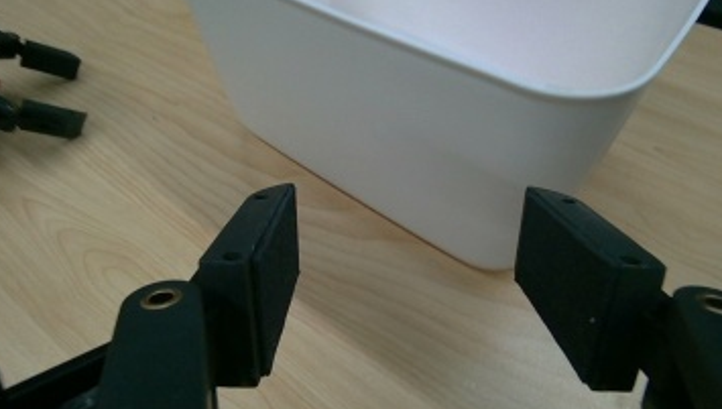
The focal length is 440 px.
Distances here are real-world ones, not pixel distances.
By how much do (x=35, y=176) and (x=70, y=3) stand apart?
0.243 m

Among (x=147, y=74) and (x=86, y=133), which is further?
(x=147, y=74)

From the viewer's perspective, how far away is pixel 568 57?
0.995 feet

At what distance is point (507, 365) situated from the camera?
235mm

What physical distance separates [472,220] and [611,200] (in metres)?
0.131

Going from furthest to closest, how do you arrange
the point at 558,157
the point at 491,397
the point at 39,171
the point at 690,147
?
1. the point at 39,171
2. the point at 690,147
3. the point at 491,397
4. the point at 558,157

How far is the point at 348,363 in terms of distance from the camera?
0.791ft

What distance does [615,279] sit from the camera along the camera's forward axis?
0.071 metres

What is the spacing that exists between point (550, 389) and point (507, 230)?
3.42 inches

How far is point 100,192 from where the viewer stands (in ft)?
1.053

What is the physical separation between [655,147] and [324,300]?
0.262 metres

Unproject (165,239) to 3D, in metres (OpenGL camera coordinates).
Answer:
(-0.128, -0.023, -0.294)

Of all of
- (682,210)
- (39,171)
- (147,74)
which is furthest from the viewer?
(147,74)

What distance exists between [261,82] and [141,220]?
131 mm

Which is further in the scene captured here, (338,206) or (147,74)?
(147,74)

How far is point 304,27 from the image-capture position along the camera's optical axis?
193mm

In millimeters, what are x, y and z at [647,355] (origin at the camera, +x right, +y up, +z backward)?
(48, -25, -73)

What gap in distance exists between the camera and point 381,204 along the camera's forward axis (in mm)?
274

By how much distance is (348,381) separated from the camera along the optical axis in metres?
0.236

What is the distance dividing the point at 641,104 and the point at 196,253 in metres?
0.349

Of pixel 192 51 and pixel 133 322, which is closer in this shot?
pixel 133 322

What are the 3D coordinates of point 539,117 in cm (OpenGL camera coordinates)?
(6.2, 3.0, -15.1)

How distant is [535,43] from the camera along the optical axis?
0.314 m
